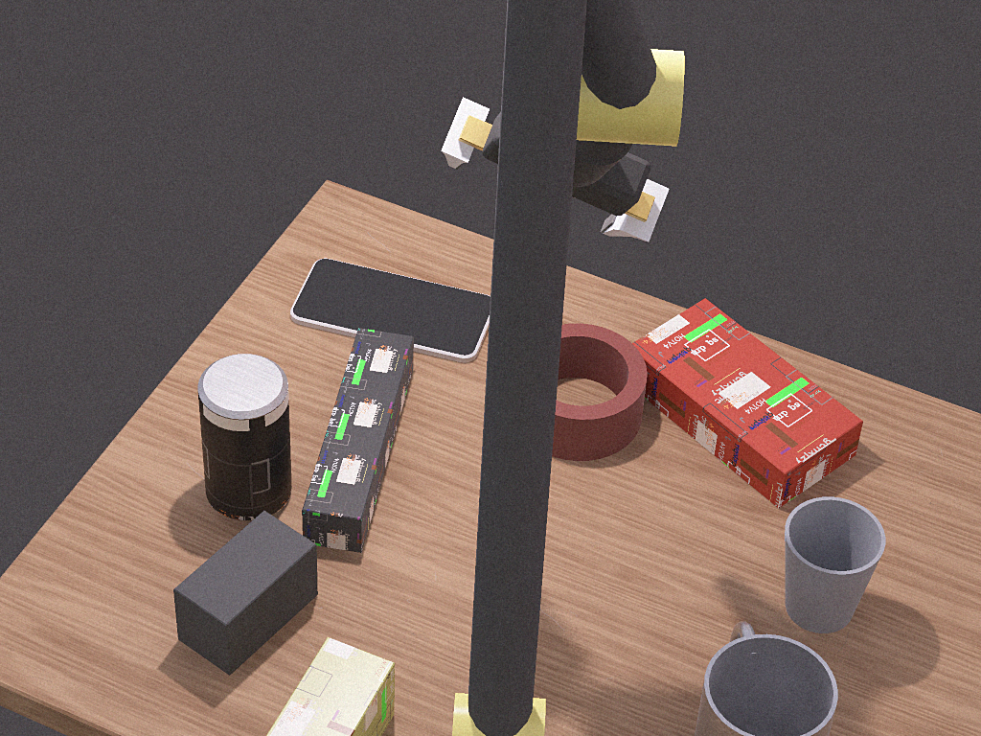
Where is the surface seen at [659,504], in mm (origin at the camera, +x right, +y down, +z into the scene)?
(131, 105, 1804)

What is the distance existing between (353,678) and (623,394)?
1.146 ft

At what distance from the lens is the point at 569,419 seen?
1799 millimetres

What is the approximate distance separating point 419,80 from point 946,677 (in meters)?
2.010

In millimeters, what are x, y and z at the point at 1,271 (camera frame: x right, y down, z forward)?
(-675, -133, 3225)

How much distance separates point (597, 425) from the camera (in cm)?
180.5

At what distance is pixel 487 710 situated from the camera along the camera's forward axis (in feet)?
4.885

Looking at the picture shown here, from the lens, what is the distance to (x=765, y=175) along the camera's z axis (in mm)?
3425

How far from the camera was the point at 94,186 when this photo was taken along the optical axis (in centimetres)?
335.4

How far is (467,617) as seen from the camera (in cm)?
172.1

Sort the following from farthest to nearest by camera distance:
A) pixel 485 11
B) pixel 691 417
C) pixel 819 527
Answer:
pixel 485 11
pixel 691 417
pixel 819 527

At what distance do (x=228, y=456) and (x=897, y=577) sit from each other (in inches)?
20.07

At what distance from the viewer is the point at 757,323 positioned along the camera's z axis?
10.533 feet

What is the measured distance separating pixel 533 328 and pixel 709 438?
539 mm

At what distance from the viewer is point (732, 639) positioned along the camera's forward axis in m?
1.639

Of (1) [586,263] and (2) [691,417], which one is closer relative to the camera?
(2) [691,417]

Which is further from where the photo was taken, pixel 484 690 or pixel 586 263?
pixel 586 263
